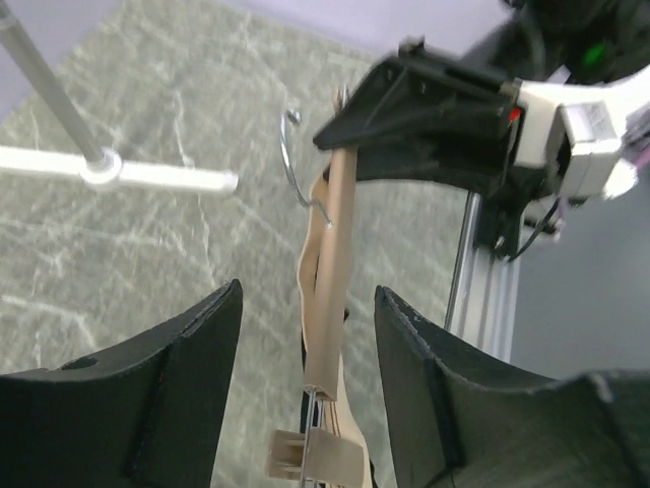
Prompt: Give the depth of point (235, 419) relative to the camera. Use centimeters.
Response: 45.5

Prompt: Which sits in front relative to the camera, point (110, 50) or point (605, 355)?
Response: point (605, 355)

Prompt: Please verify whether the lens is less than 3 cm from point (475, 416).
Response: No

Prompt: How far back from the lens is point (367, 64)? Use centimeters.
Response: 75.9

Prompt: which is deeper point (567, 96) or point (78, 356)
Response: point (78, 356)

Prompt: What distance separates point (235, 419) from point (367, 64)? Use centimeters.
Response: 65.3

